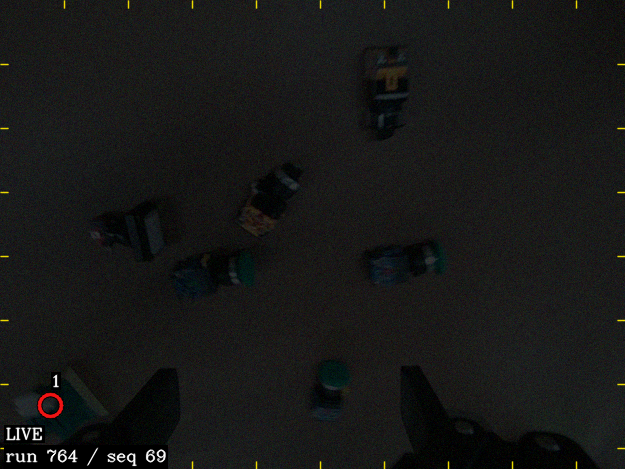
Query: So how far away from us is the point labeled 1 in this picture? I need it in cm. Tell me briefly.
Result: About 40.4 cm.
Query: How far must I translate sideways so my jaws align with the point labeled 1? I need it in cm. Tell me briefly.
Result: 27.2 cm left or so.
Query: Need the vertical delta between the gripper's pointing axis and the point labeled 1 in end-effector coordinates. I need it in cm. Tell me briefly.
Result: Target offset 15.1 cm down.
